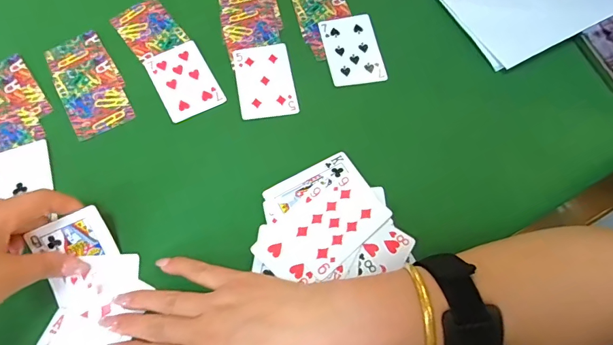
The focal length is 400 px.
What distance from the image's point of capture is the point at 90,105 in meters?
0.389

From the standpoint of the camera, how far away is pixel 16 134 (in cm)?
37.4

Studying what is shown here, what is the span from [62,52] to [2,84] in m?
0.066

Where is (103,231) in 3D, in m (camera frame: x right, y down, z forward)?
(-0.170, 0.049, 0.326)

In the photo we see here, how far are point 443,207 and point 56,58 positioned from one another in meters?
0.455

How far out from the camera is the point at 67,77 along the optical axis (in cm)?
40.1

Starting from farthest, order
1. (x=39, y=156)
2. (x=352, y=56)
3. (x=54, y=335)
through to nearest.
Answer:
(x=352, y=56), (x=39, y=156), (x=54, y=335)

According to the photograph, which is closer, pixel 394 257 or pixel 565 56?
pixel 394 257

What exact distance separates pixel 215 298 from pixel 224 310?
0.017 m

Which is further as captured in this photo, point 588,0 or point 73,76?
point 588,0

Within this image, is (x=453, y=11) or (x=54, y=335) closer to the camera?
(x=54, y=335)

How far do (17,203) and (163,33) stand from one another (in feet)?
0.777

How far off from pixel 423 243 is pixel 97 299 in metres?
0.347

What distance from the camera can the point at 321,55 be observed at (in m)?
0.426

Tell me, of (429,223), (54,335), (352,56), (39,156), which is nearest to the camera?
(54,335)

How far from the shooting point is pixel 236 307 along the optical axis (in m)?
0.272

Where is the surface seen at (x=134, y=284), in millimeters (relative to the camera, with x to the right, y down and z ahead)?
(-142, 92, 322)

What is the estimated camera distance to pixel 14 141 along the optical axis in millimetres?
371

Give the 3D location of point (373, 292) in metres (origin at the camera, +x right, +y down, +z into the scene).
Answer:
(0.042, 0.076, 0.254)

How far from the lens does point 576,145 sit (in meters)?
0.370

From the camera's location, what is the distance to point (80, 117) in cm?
38.4

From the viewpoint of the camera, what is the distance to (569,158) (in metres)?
0.364

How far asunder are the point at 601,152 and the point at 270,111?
0.304 m
